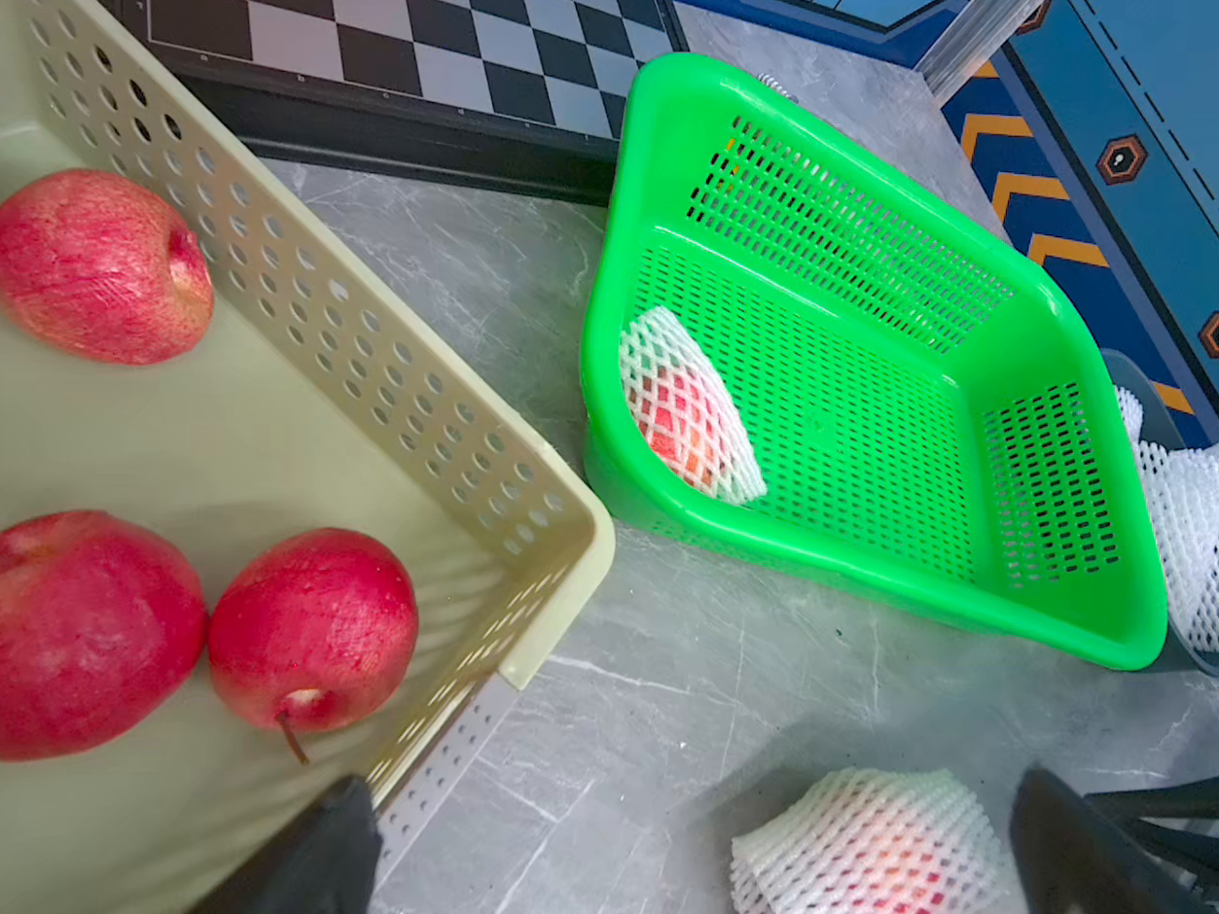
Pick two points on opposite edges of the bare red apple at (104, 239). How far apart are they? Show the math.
True size ≈ 5.9 cm
Edges: (88, 358), (113, 174)
Apparent size = √((113 - 88)² + (358 - 174)²) = 186 px
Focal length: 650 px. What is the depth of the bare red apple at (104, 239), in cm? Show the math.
Depth = focal length · true size / apparent size = 650 · 5.9 / 186 = 20.6 cm
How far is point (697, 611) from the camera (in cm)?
33.4
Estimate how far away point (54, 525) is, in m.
0.185
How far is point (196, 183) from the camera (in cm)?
23.7
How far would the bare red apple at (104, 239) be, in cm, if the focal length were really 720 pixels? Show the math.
Depth = focal length · true size / apparent size = 720 · 5.9 / 186 = 22.8 cm
